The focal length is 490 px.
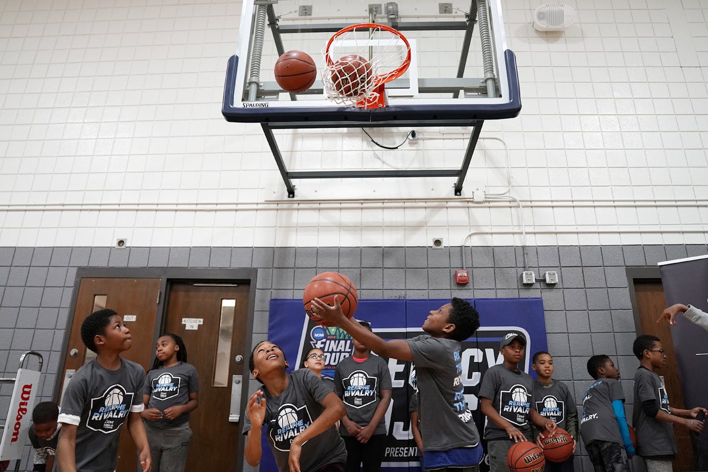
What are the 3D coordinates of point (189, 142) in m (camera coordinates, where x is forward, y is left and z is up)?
(6.00, 2.02, 1.15)

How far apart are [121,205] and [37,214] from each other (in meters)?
1.02

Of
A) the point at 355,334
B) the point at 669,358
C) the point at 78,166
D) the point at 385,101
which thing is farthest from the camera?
the point at 78,166

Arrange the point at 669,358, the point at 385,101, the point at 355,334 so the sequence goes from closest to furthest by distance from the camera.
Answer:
the point at 355,334, the point at 385,101, the point at 669,358

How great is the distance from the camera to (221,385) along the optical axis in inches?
202

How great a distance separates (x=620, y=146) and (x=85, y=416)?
236 inches

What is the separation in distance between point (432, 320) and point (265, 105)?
215cm

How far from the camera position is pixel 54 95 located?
6324 millimetres

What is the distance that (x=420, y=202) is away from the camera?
18.5ft

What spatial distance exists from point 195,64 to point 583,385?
5.93 meters

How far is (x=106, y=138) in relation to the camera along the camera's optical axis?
239 inches

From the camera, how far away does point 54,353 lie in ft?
17.2

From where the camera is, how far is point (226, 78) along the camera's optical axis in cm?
397

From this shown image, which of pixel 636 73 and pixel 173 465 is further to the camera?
pixel 636 73

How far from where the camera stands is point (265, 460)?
470 centimetres

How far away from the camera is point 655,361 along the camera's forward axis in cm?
441

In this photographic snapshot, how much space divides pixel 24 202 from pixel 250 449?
497 cm

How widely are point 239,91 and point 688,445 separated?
17.6 feet

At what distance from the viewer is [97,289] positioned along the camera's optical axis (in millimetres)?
5438

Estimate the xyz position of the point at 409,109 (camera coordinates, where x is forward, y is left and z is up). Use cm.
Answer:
(373, -42, 97)

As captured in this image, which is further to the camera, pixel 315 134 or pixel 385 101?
pixel 315 134

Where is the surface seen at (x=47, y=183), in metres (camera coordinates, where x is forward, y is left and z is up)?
(5.91, 3.71, 0.64)
